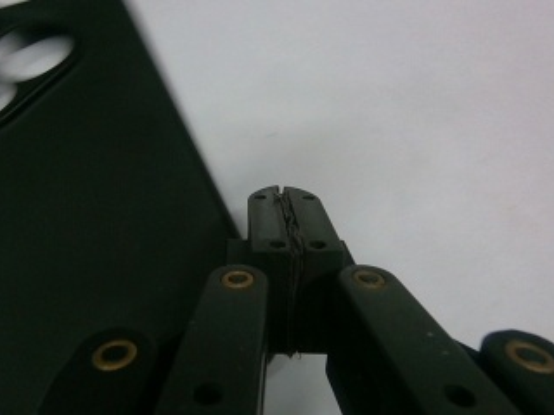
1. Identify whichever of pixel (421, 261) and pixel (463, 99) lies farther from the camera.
Pixel (463, 99).
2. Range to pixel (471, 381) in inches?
2.0 inches.
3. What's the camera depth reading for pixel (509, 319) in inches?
4.6 inches.
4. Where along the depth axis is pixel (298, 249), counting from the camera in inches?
3.2 inches.
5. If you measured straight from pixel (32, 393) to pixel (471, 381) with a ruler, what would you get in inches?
3.5 inches.
